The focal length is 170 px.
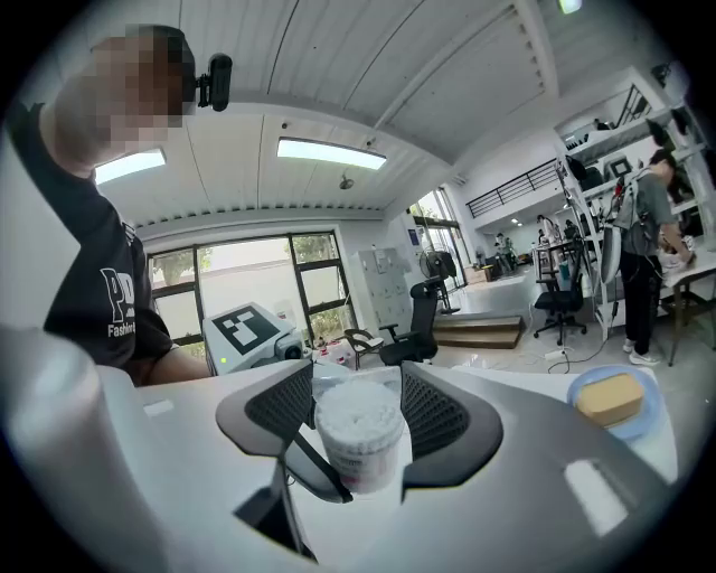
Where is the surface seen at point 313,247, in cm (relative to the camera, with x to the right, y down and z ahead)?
(-92.1, -63.3, 329.2)

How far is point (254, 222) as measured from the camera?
2.44m

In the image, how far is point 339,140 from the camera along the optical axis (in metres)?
1.64

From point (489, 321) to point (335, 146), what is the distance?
3.05m

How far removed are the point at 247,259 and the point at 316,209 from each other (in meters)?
1.53

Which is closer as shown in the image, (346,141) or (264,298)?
(346,141)

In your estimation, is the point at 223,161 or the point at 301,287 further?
the point at 301,287

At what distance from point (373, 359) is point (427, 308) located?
1.46 meters

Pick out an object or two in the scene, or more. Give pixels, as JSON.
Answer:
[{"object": "container", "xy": [358, 426]}]

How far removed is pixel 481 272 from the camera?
4.40 m

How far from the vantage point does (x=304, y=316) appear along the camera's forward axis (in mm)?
2898

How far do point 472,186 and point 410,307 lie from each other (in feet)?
15.00

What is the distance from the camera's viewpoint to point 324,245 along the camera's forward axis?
3426mm

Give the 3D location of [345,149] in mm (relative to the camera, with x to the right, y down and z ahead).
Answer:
(-148, -1316, 1460)

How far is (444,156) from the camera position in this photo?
7.025 ft

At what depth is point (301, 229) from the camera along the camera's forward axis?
3091 mm

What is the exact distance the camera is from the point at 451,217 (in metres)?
4.86

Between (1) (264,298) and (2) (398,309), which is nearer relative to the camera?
(1) (264,298)
